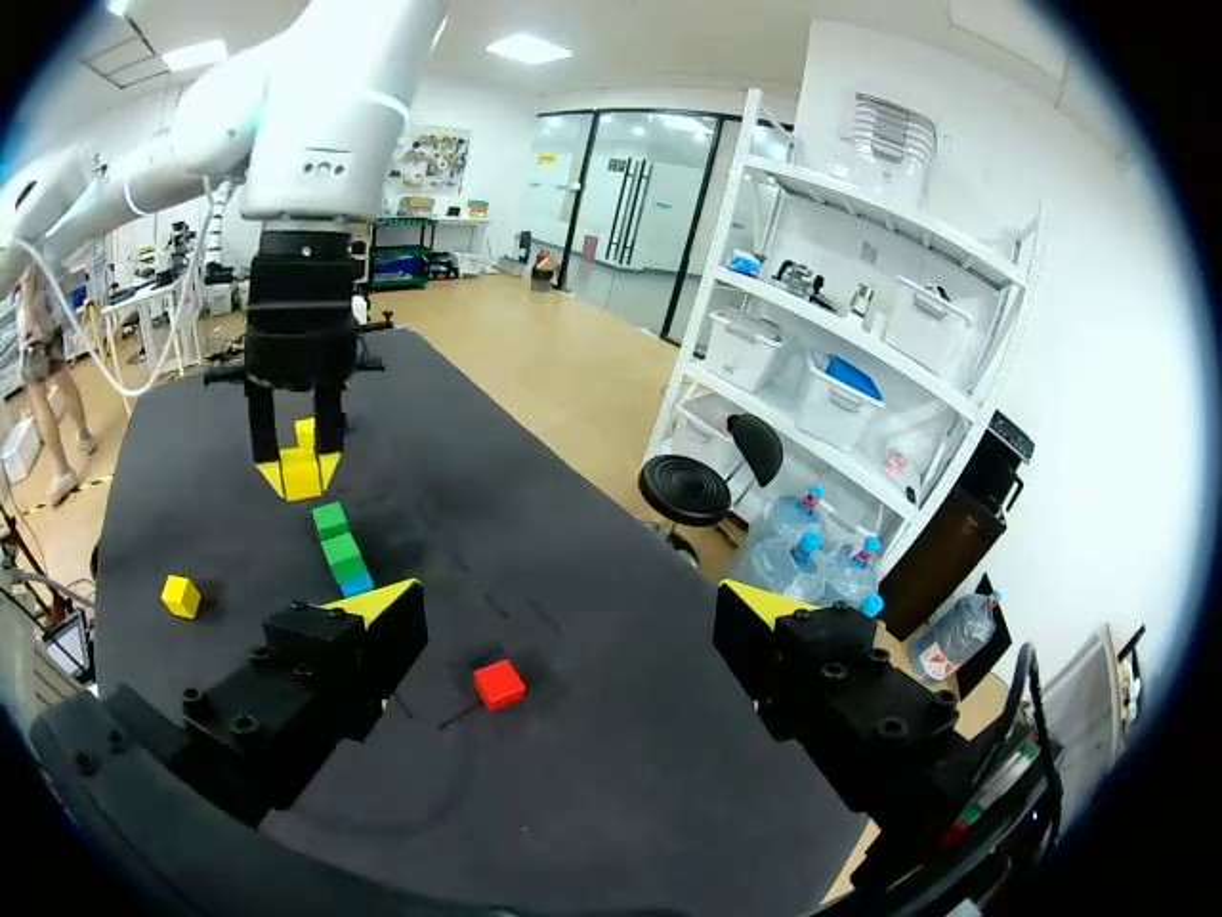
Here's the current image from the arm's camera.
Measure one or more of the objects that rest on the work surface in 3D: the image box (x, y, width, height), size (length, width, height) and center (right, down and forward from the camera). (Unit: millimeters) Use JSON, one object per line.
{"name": "green cube", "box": [323, 533, 44, 52], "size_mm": [33, 31, 59], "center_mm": [-237, 107, 301]}

